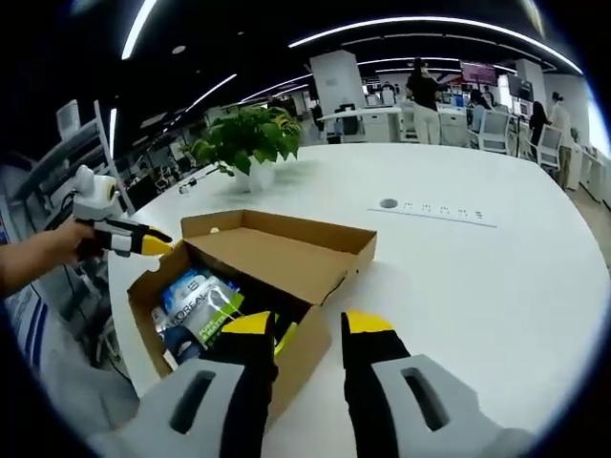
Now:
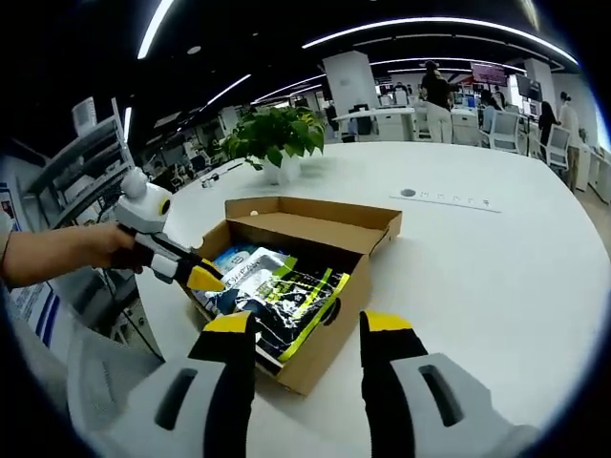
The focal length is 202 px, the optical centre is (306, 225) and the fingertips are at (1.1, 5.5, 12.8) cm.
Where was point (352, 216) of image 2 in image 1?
[321, 236]
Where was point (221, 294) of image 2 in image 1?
[169, 328]
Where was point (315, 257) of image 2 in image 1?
[265, 295]
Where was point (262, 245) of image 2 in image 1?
[215, 273]
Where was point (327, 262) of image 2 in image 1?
[277, 304]
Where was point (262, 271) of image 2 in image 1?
[209, 306]
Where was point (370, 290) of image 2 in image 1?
[329, 339]
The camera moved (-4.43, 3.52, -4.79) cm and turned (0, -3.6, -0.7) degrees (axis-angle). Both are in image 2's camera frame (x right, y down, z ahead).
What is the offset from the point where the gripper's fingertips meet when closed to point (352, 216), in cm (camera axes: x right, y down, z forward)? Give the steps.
Match in image 1: (321, 236)
Lens distortion: small
With the camera's turn undone = (321, 236) rotated by (0, 3.6, 0.7) degrees = (334, 236)
Parallax in y = 236 − 216 = 20 px
Pixels from centre = 236 − 225 = 11 px
Depth = (focal length × move down − pixels from centre × move ahead) ÷ parallax = (202 × 3.52 − 11 × (-4.79)) ÷ 20 = (711.04 − (-52.69)) ÷ 20 = 763.73 ÷ 20 = 38.2 cm
Right of the camera ≈ 8.9 cm
Down from the camera ≈ -1.8 cm
Offset = (right, down, depth) − fingertips = (8.9, -1.8, 38.2) − (1.1, 5.5, 12.8) = (7.8, -7.3, 25.4) cm
Between the fingers? no
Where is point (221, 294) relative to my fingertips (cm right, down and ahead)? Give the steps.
Match in image 1: (169, 328)
Lens distortion: too large to triangulate
Depth by eye ≈ 23.6 cm
Right of the camera ≈ -11.2 cm
Down from the camera ≈ 9.0 cm
Offset = (right, down, depth) − fingertips = (-11.2, 9.0, 23.6) − (1.1, 5.5, 12.8) = (-12.3, 3.5, 10.8) cm
Between the fingers? no
